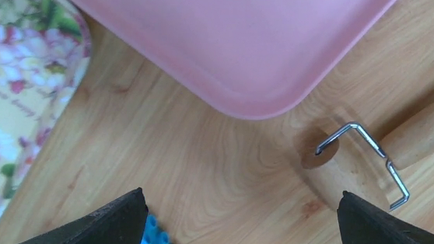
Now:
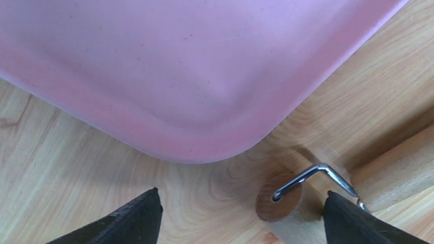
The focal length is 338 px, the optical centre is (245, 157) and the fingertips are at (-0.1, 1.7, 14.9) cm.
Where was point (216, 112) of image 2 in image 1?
[268, 84]
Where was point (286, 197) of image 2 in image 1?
[326, 151]
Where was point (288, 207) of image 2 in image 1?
[328, 157]
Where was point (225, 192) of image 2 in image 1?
[272, 158]
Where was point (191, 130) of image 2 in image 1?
[249, 97]
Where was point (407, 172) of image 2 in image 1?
[424, 129]
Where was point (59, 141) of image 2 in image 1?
[152, 105]
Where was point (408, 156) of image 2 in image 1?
[424, 118]
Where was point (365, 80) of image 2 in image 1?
[380, 62]
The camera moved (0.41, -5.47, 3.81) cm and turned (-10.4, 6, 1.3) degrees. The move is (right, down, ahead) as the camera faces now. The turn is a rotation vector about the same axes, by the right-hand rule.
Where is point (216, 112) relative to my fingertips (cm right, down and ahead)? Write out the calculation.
Same point in image 1: (268, 84)
Lens distortion: small
With the camera's turn undone = (268, 84) rotated by (10.4, -6, -1.3) degrees = (230, 16)
Shift in y = 16 - 112 = -96 px
Pixels from centre = 16 - 157 = -141 px
Depth = (focal length · move down - pixels from centre · move ahead) / shift = (338 · (-5.47) - (-141) · 3.81) / (-96) = (-1848.86 - (-537.21)) / (-96) = -1311.65 / (-96) = 13.7 cm
Right of the camera = (x - centre x) · depth / focal length = (216 - 245) · 13.7 / 338 = -1.2 cm
Down from the camera = (y - centre y) · depth / focal length = (112 - 157) · 13.7 / 338 = -1.8 cm
From the fingertips = (right, down, depth) - fingertips = (-1.2, -1.8, 13.7) - (-0.1, 1.7, 14.9) = (-1.1, -3.5, -1.2) cm
Between the fingers? no
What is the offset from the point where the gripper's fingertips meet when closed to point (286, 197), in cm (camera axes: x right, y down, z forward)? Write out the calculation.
Same point in image 1: (326, 151)
Lens distortion: small
With the camera's turn undone = (326, 151) rotated by (10.4, -6, -1.3) degrees = (290, 88)
Shift in y = 88 - 197 = -109 px
Pixels from centre = 88 - 157 = -69 px
Depth = (focal length · move down - pixels from centre · move ahead) / shift = (338 · (-5.47) - (-69) · 3.81) / (-109) = (-1848.86 - (-262.89)) / (-109) = -1585.97 / (-109) = 14.6 cm
Right of the camera = (x - centre x) · depth / focal length = (286 - 245) · 14.6 / 338 = 1.8 cm
Down from the camera = (y - centre y) · depth / focal length = (197 - 157) · 14.6 / 338 = 1.7 cm
From the fingertips = (right, down, depth) - fingertips = (1.8, 1.7, 14.6) - (-0.1, 1.7, 14.9) = (1.9, 0.0, -0.3) cm
Between the fingers? yes
